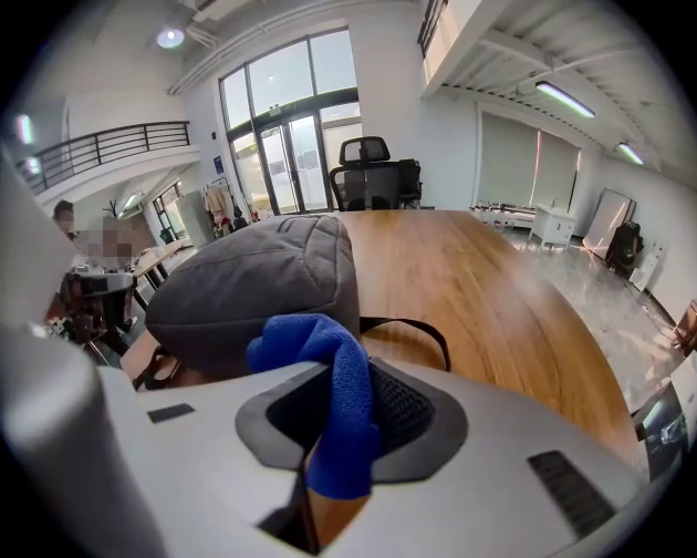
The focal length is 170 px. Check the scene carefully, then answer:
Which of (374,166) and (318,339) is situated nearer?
(318,339)

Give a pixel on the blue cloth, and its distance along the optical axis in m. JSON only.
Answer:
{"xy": [351, 385], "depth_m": 0.087}

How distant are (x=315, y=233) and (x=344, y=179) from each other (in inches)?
42.62

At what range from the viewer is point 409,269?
0.358m

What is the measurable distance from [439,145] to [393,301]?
3767mm

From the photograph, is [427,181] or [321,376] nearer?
[321,376]

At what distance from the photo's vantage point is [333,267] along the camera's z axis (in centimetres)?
17.1

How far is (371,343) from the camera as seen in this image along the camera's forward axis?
221mm

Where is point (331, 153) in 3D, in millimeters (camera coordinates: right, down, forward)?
(-401, -2887, 3305)

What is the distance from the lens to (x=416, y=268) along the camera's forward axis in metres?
0.359

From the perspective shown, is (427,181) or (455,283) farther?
(427,181)

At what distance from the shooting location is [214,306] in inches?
5.19

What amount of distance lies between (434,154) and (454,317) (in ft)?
12.200

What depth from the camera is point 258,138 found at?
3.168 metres

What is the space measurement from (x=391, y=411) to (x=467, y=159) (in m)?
4.104

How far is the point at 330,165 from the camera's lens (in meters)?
3.477

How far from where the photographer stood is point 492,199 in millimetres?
2723

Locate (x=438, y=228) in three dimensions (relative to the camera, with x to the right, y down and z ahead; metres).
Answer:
(0.324, -0.181, 0.546)
